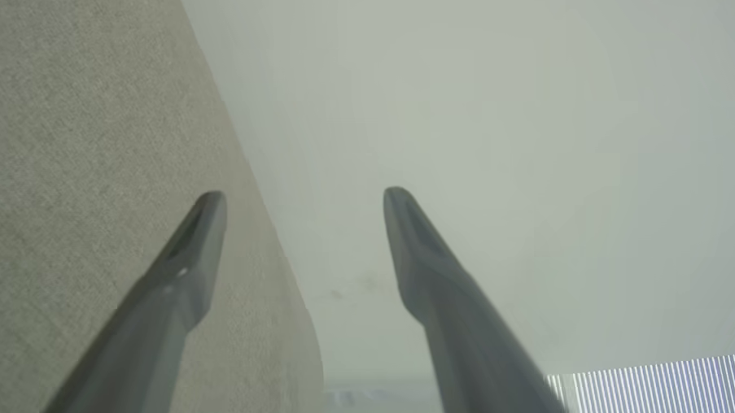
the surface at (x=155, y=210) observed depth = 239 mm
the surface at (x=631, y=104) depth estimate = 687 mm
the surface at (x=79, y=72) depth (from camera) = 184 mm
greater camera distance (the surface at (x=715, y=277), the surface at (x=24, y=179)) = The surface at (x=715, y=277)
